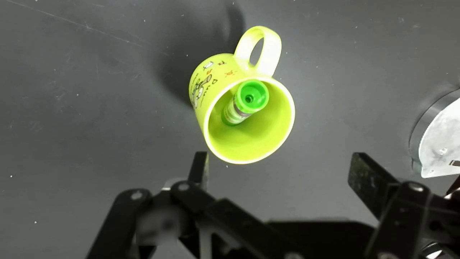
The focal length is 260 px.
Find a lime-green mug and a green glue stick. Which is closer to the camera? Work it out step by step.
Lime-green mug: at (242, 143), depth ~ 27.7 cm
Green glue stick: at (249, 100), depth ~ 23.1 cm
Comparison: 23.1 < 27.7
Closer to the camera: green glue stick
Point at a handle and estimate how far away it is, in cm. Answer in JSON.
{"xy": [259, 32], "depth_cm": 25.2}
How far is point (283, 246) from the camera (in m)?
0.07
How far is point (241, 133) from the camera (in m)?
0.29
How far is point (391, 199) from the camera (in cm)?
10.0
